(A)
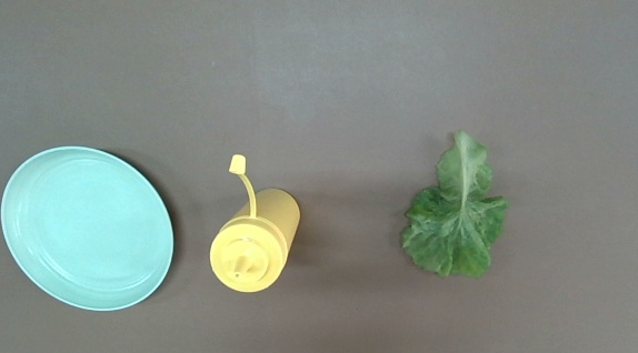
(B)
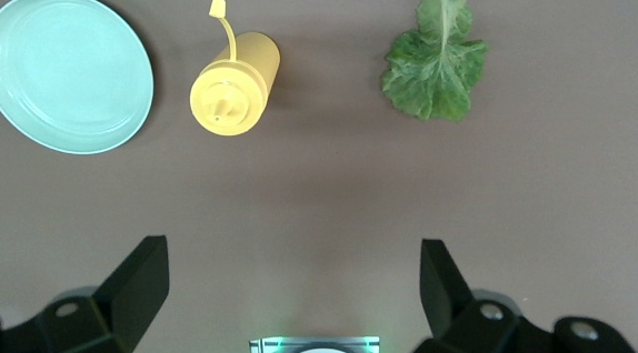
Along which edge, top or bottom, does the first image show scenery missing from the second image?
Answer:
top
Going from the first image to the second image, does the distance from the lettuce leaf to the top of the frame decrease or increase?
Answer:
decrease
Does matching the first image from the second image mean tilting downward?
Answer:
no
